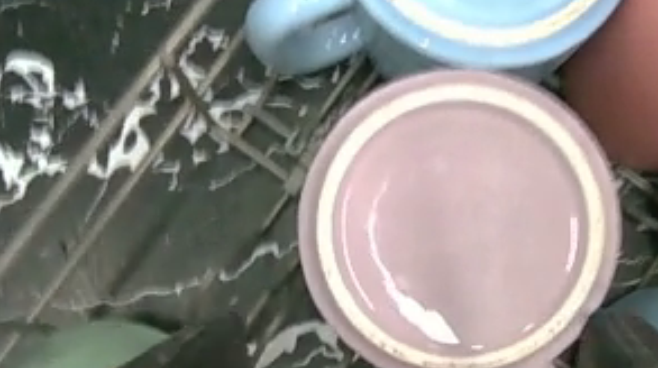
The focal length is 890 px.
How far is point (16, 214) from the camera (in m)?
0.357
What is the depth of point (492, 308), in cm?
27.9
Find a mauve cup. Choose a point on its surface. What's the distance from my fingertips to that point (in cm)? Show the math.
Where the fingertips would meet: at (416, 325), depth ≈ 14.9 cm
Mauve cup: at (459, 225), depth ≈ 27.9 cm
Ahead = object depth − fingertip depth = 27.9 − 14.9 = 13.0 cm
Right of the fingertips ≈ 0.7 cm
Down from the fingertips ≈ -1.7 cm
Distance = √(ahead² + right² + down²) = √(13.0² + 0.7² + (-1.7)²) = 13.1 cm
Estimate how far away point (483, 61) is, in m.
0.286
